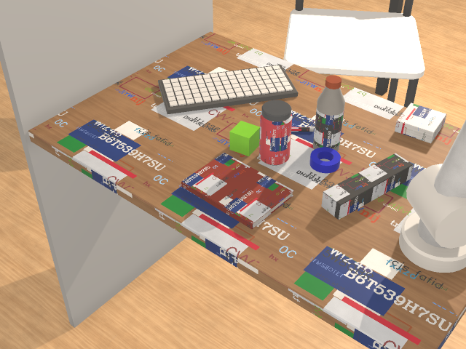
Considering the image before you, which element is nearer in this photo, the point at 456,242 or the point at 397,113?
the point at 456,242

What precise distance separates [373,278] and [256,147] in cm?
39.5

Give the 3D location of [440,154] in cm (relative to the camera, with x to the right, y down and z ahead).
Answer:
(42.0, -4.0, 128.4)

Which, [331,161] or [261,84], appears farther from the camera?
[261,84]

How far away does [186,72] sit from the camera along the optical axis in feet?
5.04

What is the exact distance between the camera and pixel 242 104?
142.7 centimetres

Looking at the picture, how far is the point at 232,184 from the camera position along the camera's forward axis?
119.3cm

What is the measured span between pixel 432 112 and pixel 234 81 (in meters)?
0.45

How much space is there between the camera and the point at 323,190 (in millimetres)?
1199

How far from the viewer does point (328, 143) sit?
1.27 m

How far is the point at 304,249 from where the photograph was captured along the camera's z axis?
3.543 ft

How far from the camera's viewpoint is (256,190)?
1180mm

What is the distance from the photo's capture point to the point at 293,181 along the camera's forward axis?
4.000ft

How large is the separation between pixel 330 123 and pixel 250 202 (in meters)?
0.23

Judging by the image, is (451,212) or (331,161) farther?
(331,161)

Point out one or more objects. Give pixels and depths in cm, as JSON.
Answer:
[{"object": "block", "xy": [244, 138], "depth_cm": 125.8}]

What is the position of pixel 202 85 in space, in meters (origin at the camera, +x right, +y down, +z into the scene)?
(-0.071, -0.205, 1.458)

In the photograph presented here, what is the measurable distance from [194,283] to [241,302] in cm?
15.6
